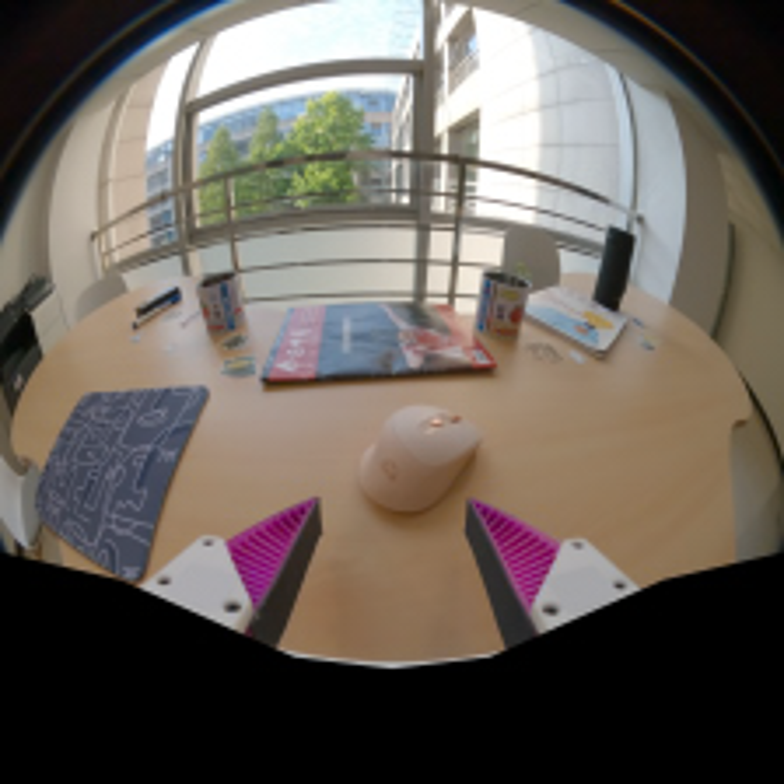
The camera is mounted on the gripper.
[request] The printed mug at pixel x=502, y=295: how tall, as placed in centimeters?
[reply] 8.2 centimeters
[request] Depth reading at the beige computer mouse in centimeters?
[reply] 21.5 centimeters
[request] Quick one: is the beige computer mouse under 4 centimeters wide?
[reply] no
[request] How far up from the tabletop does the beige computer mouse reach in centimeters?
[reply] 4.0 centimeters
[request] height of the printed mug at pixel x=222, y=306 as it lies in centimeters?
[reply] 8.2 centimeters
